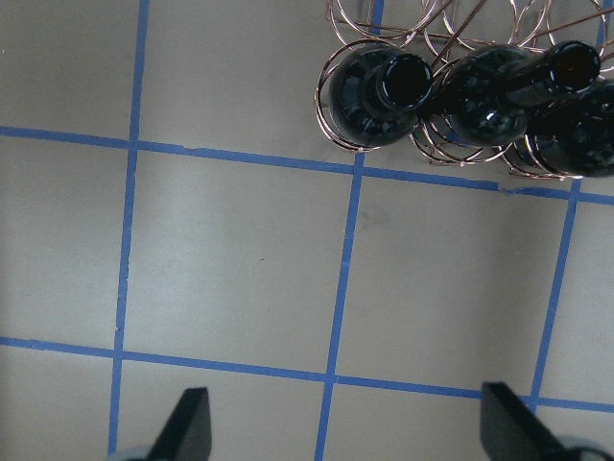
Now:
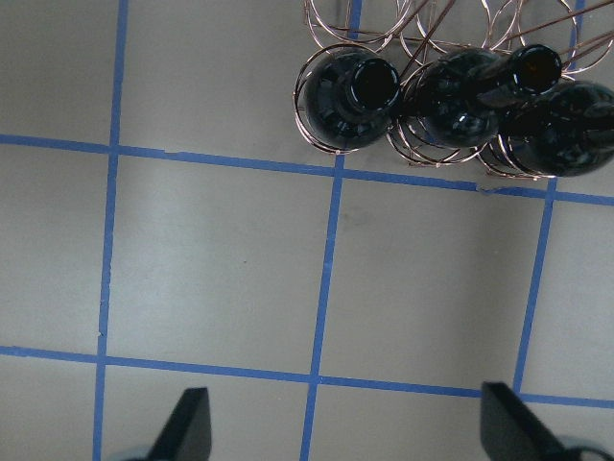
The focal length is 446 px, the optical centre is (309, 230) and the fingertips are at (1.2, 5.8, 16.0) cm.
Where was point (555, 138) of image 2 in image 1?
[586, 138]
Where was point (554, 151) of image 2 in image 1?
[584, 151]
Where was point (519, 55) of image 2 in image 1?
[556, 52]
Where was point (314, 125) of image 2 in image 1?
[337, 121]
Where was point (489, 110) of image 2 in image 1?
[519, 109]
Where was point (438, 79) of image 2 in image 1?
[466, 76]
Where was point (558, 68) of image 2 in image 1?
[597, 66]
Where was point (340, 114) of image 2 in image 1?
[366, 111]
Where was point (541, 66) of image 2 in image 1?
[579, 64]
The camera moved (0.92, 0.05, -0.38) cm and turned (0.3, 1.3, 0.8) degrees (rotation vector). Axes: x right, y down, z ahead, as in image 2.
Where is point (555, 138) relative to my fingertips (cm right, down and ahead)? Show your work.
In image 1: (586, 138)
Lens distortion: small
Corrected for the turn = (586, 138) rotated by (-0.3, -1.3, -0.8) degrees = (571, 138)
Disparity in x = 571 − 555 = 16 px
Pixels from centre = 571 − 309 = 262 px
Depth = (focal length × move right − pixels from centre × move ahead) ÷ disparity = (446 × 0.92 − 262 × (-0.38)) ÷ 16 = (410.32 − (-99.56)) ÷ 16 = 509.88 ÷ 16 = 31.9 cm
Right of the camera = (x − centre x) × depth ÷ focal length = (555 − 309) × 31.9 ÷ 446 = 17.6 cm
Down from the camera = (y − centre y) × depth ÷ focal length = (138 − 230) × 31.9 ÷ 446 = -6.6 cm
From the fingertips = (right, down, depth) − fingertips = (17.6, -6.6, 31.9) − (1.2, 5.8, 16.0) = (16.4, -12.4, 15.9) cm
Between the fingers? no
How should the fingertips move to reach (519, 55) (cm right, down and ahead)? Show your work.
In image 1: (556, 52)
Lens distortion: small
Corrected for the turn = (556, 52) rotated by (-0.3, -1.3, -0.8) degrees = (540, 54)
Disparity in x = 540 − 519 = 21 px
Pixels from centre = 540 − 309 = 231 px
Depth = (focal length × move right − pixels from centre × move ahead) ÷ disparity = (446 × 0.92 − 231 × (-0.38)) ÷ 21 = (410.32 − (-87.78)) ÷ 21 = 498.1 ÷ 21 = 23.7 cm
Right of the camera = (x − centre x) × depth ÷ focal length = (519 − 309) × 23.7 ÷ 446 = 11.2 cm
Down from the camera = (y − centre y) × depth ÷ focal length = (55 − 230) × 23.7 ÷ 446 = -9.3 cm
From the fingertips = (right, down, depth) − fingertips = (11.2, -9.3, 23.7) − (1.2, 5.8, 16.0) = (10.0, -15.1, 7.7) cm
Between the fingers? no
